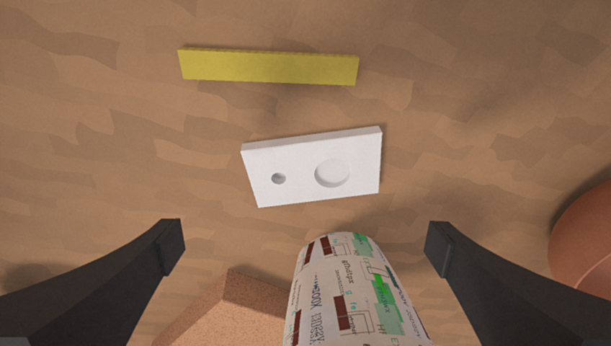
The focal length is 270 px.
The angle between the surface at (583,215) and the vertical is 25 degrees.
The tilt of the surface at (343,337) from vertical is 5 degrees.
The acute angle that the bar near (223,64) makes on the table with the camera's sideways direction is 3 degrees.
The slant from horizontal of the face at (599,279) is 65 degrees.
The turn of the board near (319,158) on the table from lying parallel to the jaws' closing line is 8 degrees.
